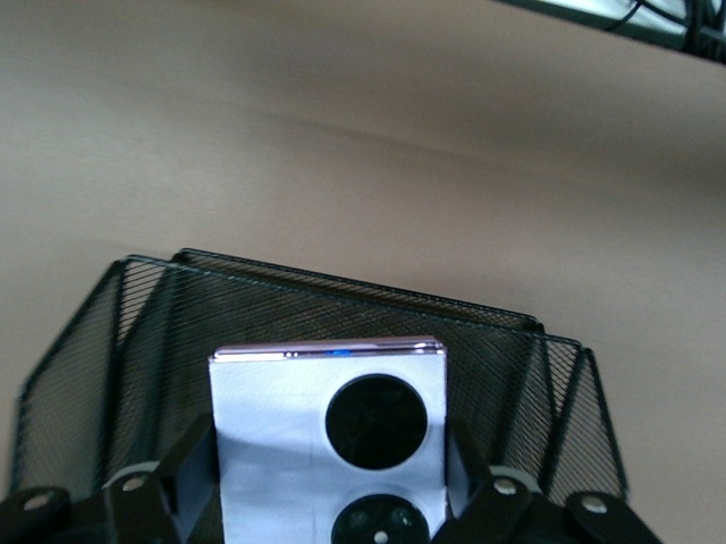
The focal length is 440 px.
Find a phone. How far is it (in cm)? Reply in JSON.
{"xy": [328, 432], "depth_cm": 13.7}
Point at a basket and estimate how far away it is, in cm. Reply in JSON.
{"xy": [339, 305], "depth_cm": 29.1}
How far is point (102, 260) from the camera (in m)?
0.28
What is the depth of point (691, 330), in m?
0.31
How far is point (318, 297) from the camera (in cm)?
28.9
